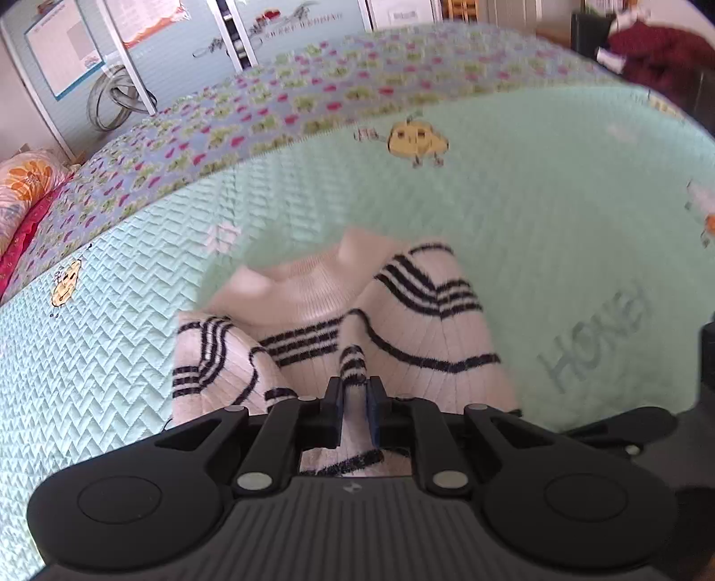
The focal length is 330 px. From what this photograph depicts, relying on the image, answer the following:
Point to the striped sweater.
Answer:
(339, 322)

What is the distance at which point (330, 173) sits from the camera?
0.385 meters

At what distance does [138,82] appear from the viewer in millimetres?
1319

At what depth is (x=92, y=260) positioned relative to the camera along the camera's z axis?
0.439m

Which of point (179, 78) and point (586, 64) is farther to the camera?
point (179, 78)

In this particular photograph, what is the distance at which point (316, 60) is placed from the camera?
73.3cm

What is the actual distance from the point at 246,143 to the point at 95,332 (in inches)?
15.46

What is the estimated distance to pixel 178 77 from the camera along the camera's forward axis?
1.408 meters

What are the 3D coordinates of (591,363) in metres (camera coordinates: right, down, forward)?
(0.175, 0.043, 0.194)

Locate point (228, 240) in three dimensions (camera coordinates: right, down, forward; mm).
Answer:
(-142, -74, 360)

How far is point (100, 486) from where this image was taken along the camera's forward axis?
0.049 m

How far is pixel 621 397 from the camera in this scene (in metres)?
0.173

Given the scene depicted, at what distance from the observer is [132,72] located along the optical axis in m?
1.252

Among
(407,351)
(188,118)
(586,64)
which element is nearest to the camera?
(407,351)

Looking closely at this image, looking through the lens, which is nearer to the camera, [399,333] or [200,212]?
[399,333]

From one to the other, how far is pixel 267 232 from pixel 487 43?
79.4 centimetres

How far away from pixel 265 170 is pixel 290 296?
264 millimetres

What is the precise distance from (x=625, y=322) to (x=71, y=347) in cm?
62.5
